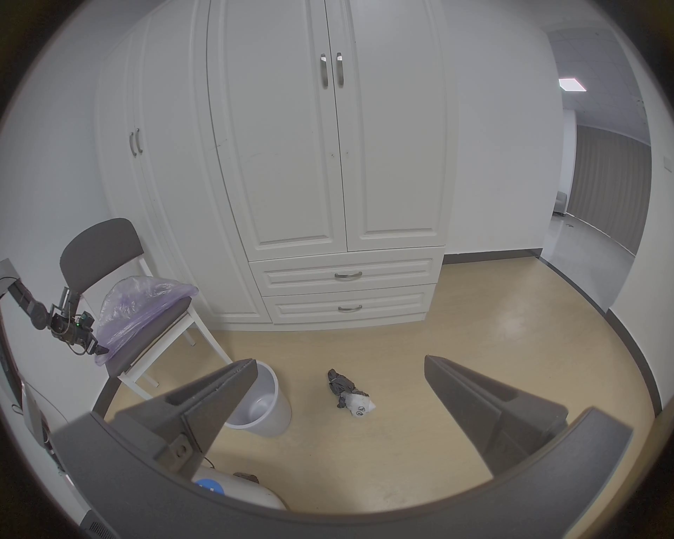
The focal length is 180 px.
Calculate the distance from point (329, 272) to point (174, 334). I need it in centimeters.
62.2
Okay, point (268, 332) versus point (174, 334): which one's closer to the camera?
point (174, 334)
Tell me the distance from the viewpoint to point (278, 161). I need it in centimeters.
50.1
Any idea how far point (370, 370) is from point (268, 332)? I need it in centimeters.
57.5
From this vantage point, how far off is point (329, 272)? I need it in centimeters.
72.3
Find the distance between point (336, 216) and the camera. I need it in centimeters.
60.5
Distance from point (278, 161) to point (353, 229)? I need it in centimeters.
33.7
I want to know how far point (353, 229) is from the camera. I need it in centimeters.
63.1
